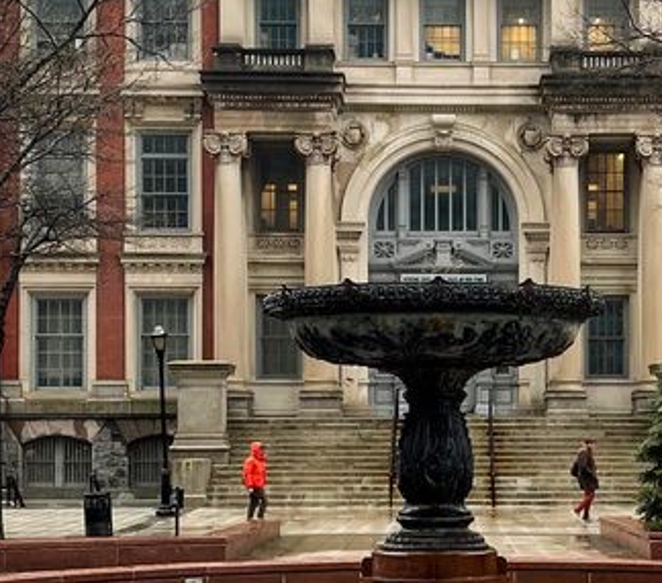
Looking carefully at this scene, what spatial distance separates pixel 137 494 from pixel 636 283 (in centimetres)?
1374

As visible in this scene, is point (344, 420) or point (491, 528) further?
point (344, 420)

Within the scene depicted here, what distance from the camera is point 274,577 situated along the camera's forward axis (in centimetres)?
2029

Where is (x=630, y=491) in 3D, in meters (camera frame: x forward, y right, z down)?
(44.76, 6.68, 4.47)

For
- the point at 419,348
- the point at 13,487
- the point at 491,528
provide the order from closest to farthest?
the point at 419,348 < the point at 491,528 < the point at 13,487

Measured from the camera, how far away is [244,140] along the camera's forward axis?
50843mm

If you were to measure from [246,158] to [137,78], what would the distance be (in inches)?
136

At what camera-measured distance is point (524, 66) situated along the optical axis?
51955 mm

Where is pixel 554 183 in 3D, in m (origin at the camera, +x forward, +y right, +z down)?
(51.19, 5.75, -2.77)

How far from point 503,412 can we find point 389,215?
20.2 feet

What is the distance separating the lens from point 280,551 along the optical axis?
30712mm

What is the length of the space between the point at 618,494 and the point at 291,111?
43.5 ft

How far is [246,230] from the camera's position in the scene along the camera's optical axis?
170 ft

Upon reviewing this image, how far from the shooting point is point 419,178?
52826 mm

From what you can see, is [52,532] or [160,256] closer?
[52,532]

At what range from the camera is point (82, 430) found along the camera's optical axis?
167 feet

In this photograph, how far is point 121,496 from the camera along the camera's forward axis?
49138 mm

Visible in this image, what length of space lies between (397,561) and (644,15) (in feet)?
122

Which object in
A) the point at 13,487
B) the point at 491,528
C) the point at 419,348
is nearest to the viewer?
the point at 419,348

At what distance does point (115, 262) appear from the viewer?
52.1 meters

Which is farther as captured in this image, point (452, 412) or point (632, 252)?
point (632, 252)

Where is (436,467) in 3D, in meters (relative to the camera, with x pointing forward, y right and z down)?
(15.57, 0.82, 1.35)

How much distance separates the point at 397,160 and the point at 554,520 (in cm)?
1552
